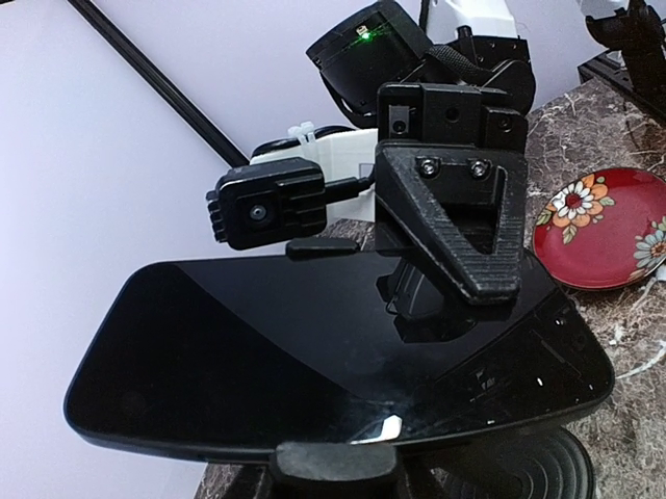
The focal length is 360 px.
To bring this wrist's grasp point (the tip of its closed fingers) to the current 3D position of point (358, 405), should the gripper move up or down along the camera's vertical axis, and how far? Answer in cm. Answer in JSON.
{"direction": "up", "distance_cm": 2.1}

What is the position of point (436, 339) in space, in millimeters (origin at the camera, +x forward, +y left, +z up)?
(85, -28, -22)

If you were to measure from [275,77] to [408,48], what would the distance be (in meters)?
0.556

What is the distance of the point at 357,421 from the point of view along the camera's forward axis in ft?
0.223

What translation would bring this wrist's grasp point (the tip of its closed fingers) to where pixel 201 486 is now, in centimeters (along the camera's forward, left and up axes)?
(32.7, 18.1, -28.8)

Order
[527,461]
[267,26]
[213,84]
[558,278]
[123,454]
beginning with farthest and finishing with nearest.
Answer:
[213,84] > [267,26] > [123,454] > [558,278] > [527,461]

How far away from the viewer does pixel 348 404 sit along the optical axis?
2.82 inches

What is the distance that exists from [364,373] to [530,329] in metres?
0.046

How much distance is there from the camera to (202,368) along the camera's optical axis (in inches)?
3.21

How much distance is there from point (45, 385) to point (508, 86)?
60.0cm

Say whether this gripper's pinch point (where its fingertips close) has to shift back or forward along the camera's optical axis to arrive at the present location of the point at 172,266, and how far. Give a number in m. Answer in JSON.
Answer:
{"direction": "forward", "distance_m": 0.024}

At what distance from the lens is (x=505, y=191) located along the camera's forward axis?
119 mm

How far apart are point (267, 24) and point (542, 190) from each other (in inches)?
22.65

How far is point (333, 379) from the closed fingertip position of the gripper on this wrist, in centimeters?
2.9

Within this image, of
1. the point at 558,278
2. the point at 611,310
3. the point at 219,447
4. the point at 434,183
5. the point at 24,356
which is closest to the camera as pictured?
the point at 219,447

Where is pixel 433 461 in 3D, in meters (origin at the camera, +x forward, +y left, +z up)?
(0.068, -0.025, -0.047)

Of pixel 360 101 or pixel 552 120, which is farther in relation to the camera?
pixel 552 120

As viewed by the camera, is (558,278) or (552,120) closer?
(558,278)

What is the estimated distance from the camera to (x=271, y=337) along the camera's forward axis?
89 millimetres

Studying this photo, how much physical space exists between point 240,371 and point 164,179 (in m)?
0.663

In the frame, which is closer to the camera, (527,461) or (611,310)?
(527,461)

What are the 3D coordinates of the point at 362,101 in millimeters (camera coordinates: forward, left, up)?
(200, -23, 89)

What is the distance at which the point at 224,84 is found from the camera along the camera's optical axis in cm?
70.9

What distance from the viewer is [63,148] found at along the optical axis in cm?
49.8

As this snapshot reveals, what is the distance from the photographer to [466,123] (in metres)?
0.142

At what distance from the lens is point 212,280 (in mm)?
109

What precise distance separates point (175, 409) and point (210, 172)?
0.750 m
